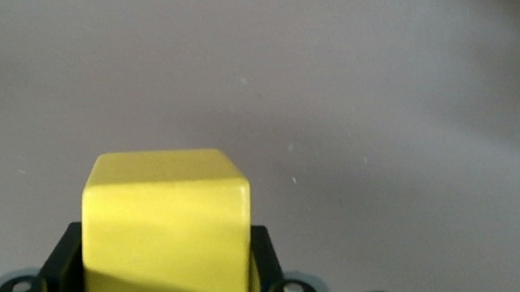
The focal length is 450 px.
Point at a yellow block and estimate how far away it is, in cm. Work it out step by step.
Pixel: (166, 214)
Opposite edges: (83, 251), (248, 244)
Size in pixels = √((248 - 83)² + (251 - 244)²) = 165 px
Physical size ≈ 5.0 cm
Depth = focal length × physical size / size in pixels = 450 × 5.0 / 165 = 13.6 cm
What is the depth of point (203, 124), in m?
0.473
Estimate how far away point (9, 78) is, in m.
0.465
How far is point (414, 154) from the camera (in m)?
0.478
